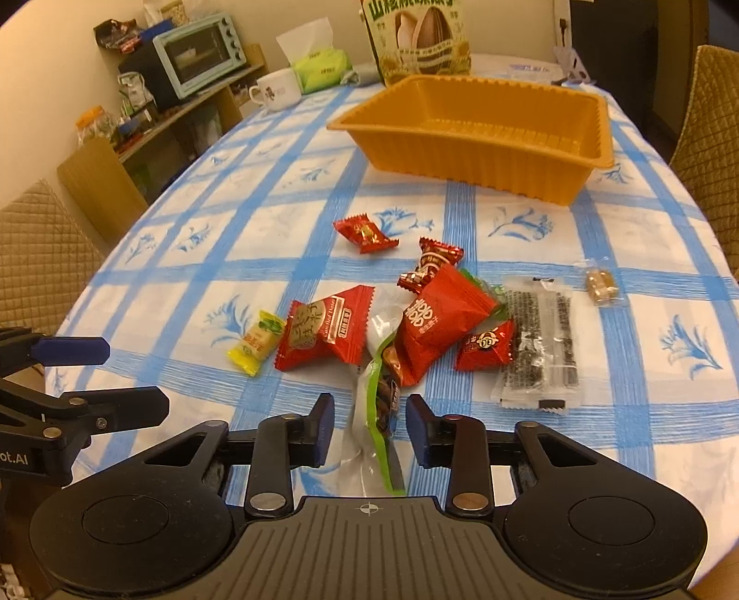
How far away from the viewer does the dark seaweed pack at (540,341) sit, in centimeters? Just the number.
17.5
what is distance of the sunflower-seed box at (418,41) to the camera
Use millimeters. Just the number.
500
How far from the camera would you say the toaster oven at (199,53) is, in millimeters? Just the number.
954
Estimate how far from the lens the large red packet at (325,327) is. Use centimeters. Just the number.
20.0
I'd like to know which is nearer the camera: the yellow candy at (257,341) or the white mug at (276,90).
yellow candy
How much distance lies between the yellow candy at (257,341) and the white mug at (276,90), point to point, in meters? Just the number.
0.624
